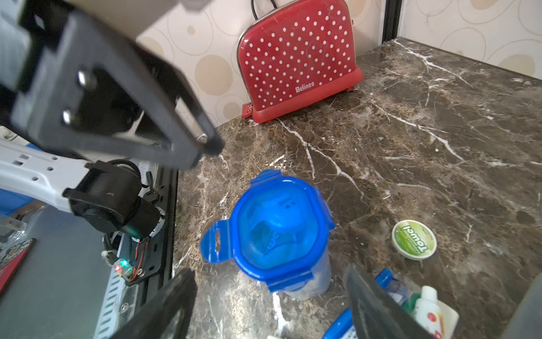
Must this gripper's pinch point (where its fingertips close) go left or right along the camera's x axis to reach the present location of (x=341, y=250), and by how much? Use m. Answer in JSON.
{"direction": "right", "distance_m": 0.100}

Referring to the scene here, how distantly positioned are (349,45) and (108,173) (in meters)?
0.502

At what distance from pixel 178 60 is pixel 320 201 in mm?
532

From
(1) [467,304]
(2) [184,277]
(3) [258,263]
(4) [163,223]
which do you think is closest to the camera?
(2) [184,277]

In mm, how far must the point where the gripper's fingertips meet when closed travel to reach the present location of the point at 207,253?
84

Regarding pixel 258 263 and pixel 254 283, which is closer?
pixel 258 263

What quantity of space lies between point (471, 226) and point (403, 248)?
8.8 centimetres

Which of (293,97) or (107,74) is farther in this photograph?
(293,97)

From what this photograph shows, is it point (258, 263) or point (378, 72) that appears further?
point (378, 72)

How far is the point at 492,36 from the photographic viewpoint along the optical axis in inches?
15.37

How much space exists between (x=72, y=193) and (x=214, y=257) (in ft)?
0.851

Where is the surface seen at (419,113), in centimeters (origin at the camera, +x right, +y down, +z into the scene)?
(28.8, -9.8, 36.4)

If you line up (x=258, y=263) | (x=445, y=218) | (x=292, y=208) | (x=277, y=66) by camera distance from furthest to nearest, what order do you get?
(x=277, y=66)
(x=445, y=218)
(x=292, y=208)
(x=258, y=263)

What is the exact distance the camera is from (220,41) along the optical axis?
50.1 cm

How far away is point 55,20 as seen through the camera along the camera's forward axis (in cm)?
9.3

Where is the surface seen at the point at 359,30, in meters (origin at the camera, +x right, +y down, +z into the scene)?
(0.271, -0.392, 0.576)

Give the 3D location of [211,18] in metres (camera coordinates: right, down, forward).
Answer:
(-0.144, -0.345, 0.467)

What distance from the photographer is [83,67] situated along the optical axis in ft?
0.301

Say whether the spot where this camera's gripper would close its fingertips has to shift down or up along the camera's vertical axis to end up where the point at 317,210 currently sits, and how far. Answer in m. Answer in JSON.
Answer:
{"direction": "up", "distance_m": 0.019}

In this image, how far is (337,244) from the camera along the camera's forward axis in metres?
0.270

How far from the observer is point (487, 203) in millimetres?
245

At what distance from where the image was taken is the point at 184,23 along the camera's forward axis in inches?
18.04

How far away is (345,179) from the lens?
1.075 feet

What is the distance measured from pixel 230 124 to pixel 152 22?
409mm

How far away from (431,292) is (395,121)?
0.943ft

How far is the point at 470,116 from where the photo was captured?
12.87 inches

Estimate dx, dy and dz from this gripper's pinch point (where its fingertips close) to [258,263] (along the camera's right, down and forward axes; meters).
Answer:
(-0.009, 0.016, 0.047)
